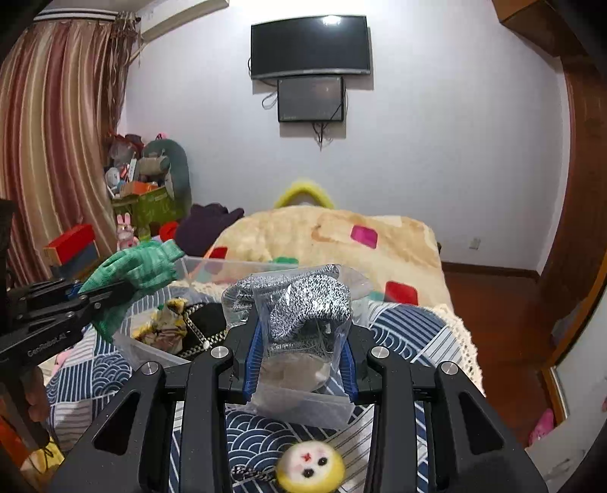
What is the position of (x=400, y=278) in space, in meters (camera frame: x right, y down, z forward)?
(0.263, 0.068, 0.552)

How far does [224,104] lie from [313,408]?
169.4 cm

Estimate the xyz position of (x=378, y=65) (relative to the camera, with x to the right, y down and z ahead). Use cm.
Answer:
(48.3, -110.8, 100.1)

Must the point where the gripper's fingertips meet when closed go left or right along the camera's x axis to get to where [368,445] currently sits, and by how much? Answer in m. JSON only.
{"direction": "right", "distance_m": 0.058}

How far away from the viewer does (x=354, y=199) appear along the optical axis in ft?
4.76

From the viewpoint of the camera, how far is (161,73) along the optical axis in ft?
4.04

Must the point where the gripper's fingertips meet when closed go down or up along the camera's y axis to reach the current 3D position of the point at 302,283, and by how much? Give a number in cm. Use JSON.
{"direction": "up", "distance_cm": 2.2}

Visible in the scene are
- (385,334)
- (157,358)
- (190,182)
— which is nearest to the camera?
(157,358)

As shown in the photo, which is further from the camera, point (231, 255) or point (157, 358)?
point (231, 255)

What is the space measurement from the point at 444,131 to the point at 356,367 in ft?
5.10

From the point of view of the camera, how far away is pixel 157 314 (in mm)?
224

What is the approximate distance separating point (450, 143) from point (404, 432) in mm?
1587

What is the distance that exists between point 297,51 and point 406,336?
1.50 metres

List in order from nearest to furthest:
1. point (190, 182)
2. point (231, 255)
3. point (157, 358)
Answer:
1. point (157, 358)
2. point (231, 255)
3. point (190, 182)

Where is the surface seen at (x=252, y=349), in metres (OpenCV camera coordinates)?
(-0.017, 0.037, 0.083)

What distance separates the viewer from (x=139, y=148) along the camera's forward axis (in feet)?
4.82

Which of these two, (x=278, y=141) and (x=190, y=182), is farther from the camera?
(x=190, y=182)

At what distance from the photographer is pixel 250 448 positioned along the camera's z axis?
143 millimetres

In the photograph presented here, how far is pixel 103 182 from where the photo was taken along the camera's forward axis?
4.150 feet

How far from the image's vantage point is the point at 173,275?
0.555 ft

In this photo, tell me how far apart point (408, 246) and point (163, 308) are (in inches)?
26.24

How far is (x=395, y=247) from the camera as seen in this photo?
67.1 cm

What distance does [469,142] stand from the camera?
1064 millimetres

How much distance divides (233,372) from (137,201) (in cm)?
161.8

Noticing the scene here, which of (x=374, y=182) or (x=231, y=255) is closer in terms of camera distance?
(x=231, y=255)

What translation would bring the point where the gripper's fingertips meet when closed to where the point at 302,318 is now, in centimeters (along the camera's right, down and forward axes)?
(0.1, -0.9, -3.3)

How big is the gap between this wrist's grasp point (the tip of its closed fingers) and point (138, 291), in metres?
0.13
